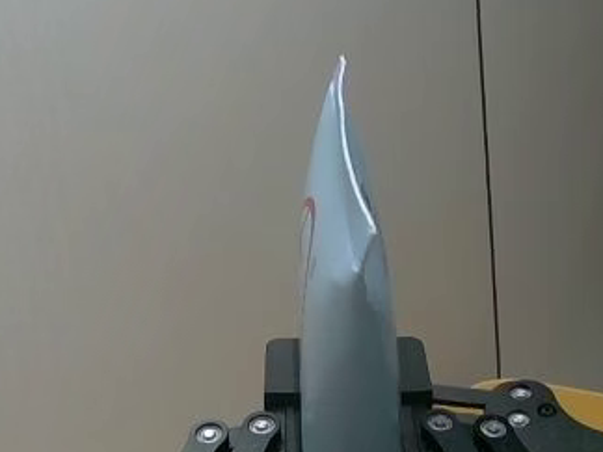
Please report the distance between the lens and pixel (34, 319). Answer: 351 millimeters
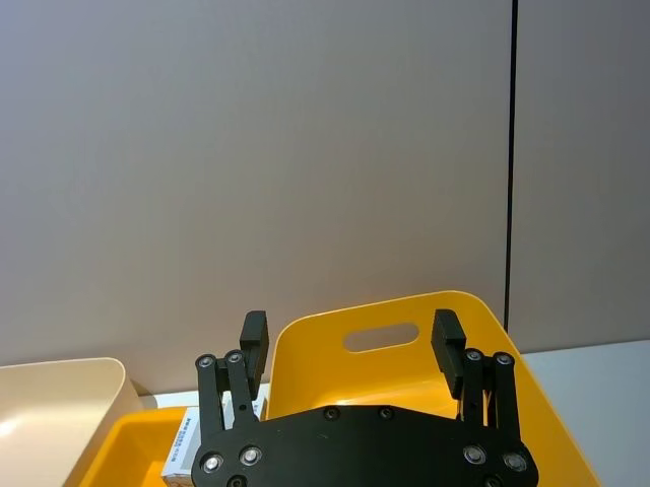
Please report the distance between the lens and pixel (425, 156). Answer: 340 millimeters
